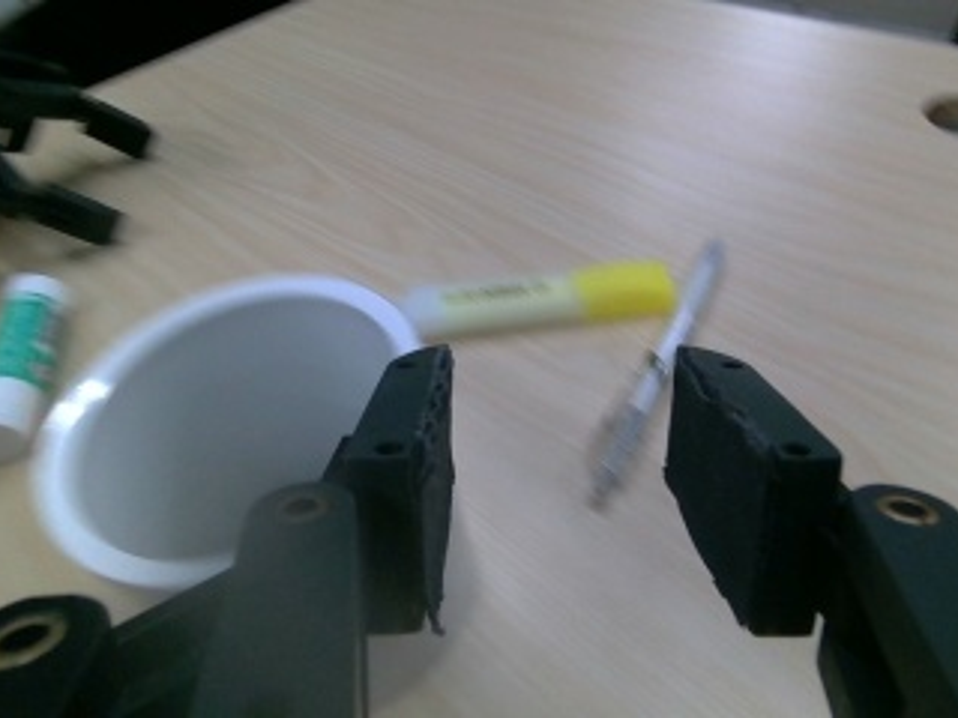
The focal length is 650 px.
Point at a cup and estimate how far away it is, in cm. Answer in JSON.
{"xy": [217, 417], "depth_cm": 20.5}
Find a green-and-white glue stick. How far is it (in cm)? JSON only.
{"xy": [13, 363], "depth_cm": 27.4}
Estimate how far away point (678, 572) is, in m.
0.201
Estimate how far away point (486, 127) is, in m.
0.403
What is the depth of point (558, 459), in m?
0.234
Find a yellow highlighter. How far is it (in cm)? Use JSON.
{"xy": [546, 297], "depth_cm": 27.6}
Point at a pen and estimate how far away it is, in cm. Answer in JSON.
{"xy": [651, 372], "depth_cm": 25.2}
